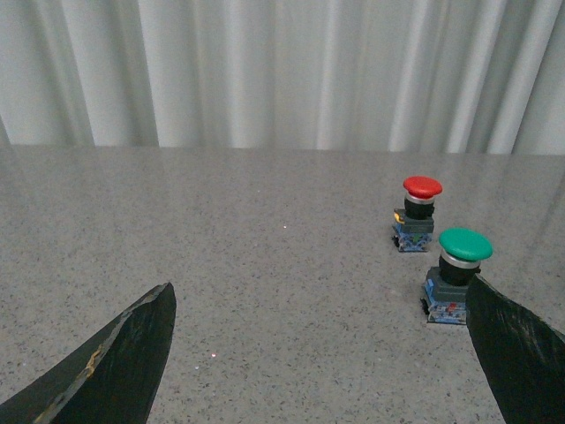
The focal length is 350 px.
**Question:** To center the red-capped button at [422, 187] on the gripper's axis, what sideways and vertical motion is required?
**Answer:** 13.1 cm to the right and 8.0 cm down.

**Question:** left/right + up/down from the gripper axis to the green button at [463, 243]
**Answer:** 12.9 cm to the right and 8.0 cm down.

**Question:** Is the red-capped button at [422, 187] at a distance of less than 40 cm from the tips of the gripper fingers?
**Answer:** Yes.

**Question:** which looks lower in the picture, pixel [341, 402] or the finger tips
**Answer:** Pixel [341, 402].

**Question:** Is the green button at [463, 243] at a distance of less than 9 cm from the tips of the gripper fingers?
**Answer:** No.

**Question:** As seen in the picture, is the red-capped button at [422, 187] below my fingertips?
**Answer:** No.

